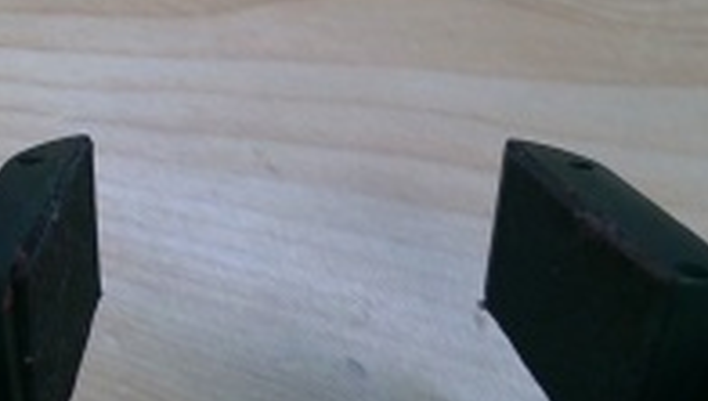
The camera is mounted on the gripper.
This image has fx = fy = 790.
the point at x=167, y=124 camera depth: 5.9 in.
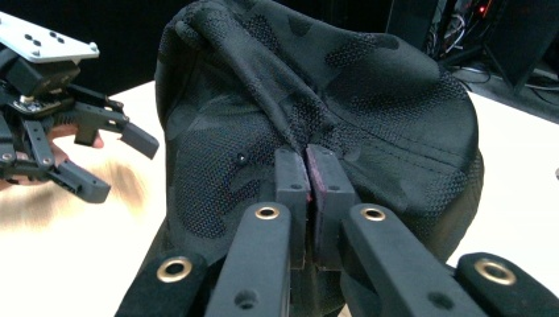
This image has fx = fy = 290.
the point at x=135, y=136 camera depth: 11.6 in.
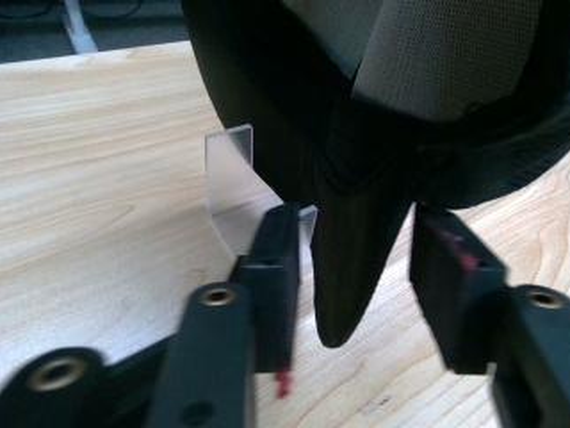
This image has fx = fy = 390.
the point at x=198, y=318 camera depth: 2.6 in.
